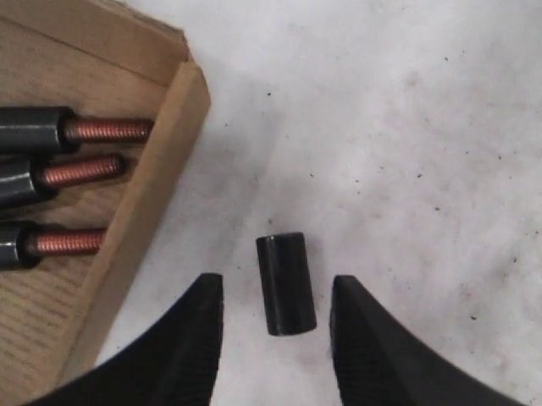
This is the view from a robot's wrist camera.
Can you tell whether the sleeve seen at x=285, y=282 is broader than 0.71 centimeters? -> yes
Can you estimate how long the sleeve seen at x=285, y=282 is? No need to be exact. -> Around 3 centimeters, longest side.
